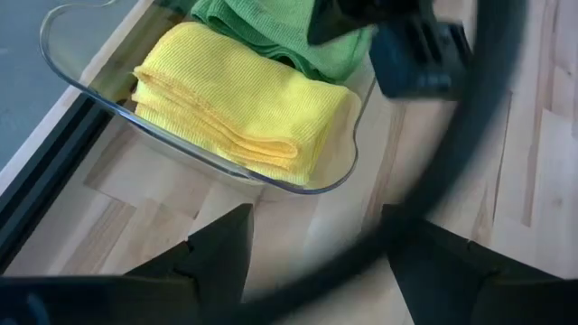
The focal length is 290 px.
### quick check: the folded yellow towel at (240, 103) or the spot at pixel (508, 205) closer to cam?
folded yellow towel at (240, 103)

